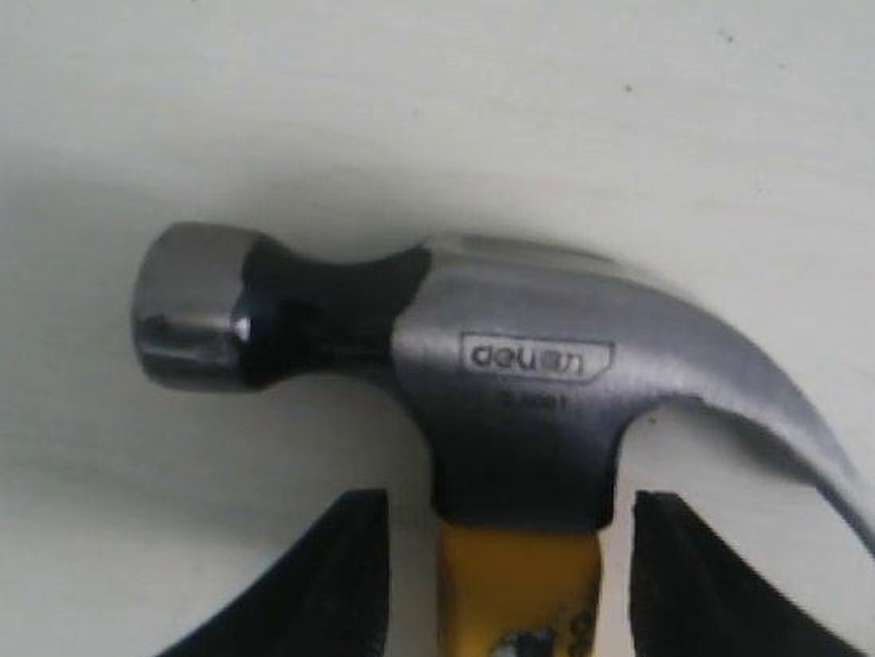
Q1. What distance lies between the hammer and the tips of the gripper?
A1. 3.6 cm

